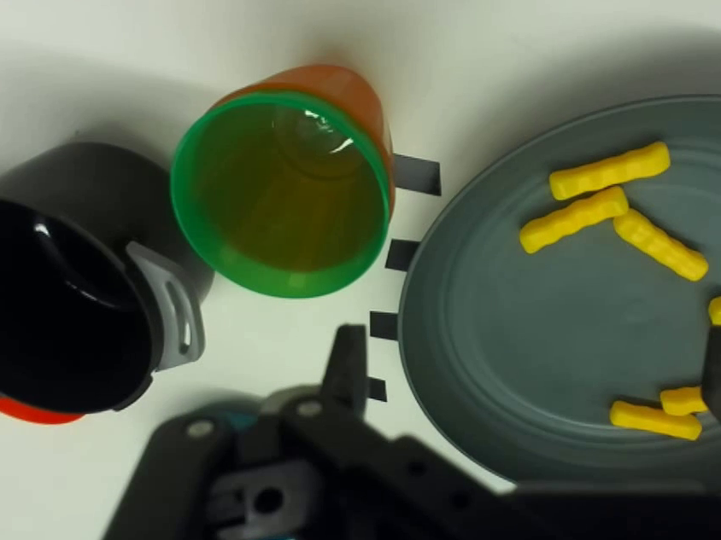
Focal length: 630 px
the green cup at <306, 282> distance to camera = 0.252 meters
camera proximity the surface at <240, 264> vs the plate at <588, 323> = the surface at <240, 264>
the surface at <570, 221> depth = 0.291 meters
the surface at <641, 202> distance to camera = 0.291 meters
